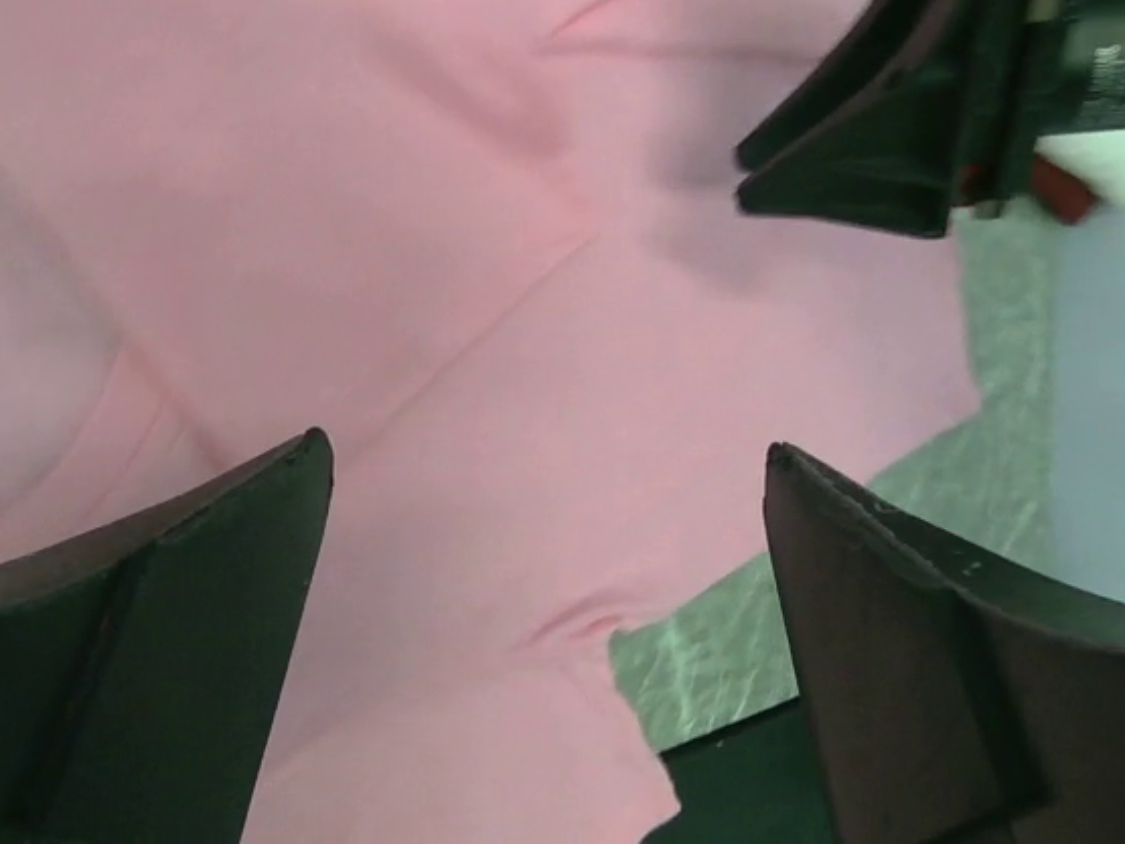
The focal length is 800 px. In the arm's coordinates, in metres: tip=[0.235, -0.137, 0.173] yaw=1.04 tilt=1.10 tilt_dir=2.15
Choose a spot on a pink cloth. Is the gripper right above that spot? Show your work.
Pink cloth: pixel (351, 153)
Where the gripper would land: (261, 427)
Gap right in the image ≈ 0.027 m
Gap up in the image ≈ 0.098 m
Image right, in the arm's axes = (cos(yaw), sin(yaw)) = (cos(1.04), sin(1.04)) = (0.506, 0.862)
Image up, in the arm's axes = (-sin(yaw), cos(yaw)) = (-0.862, 0.506)
Move = gap right × image right + gap up × image up = 0.027 × (0.506, 0.862) + 0.098 × (-0.862, 0.506) = (-0.071, 0.073) m
Goal = tip + move = (0.235, -0.137) + (-0.071, 0.073) = (0.164, -0.064) m
Distance to move = √((-0.071)² + 0.073²) = 0.102 m
Lined up (within 0.02 m)? 0.102 ≥ 0.02, so no
